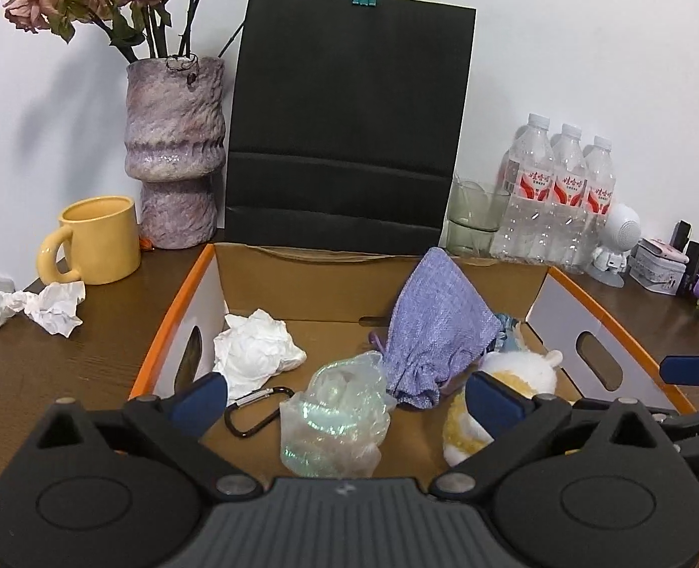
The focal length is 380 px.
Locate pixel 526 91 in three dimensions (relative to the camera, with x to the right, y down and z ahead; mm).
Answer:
(262, -283, 455)

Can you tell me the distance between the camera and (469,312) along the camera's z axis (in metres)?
0.29

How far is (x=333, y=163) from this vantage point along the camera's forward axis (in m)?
0.40

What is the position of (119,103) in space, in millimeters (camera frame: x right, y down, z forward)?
(-352, -277, 446)

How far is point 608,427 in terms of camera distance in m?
0.07

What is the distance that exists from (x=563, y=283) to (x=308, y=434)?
28.4cm

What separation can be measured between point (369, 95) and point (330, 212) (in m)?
0.14

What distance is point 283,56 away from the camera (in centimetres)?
34.5

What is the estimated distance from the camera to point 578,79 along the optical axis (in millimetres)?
436

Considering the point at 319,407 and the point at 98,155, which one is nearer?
the point at 319,407

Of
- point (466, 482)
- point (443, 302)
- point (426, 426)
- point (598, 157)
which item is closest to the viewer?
point (466, 482)

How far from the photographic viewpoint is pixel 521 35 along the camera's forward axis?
412 mm

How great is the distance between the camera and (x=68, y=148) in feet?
1.54

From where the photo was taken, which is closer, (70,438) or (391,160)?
(70,438)

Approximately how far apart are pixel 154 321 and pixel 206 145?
21.9 centimetres

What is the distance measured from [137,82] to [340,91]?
0.24 metres

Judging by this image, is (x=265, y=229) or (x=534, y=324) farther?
(x=265, y=229)

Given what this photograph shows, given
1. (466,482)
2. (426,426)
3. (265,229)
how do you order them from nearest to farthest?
(466,482)
(426,426)
(265,229)

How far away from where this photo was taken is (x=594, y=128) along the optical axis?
0.47m

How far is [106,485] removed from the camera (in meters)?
0.05

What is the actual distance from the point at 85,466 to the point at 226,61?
512mm

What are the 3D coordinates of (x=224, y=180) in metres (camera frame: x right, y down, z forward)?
(-0.174, -0.145, 0.489)

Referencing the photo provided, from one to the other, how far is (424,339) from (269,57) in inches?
12.82
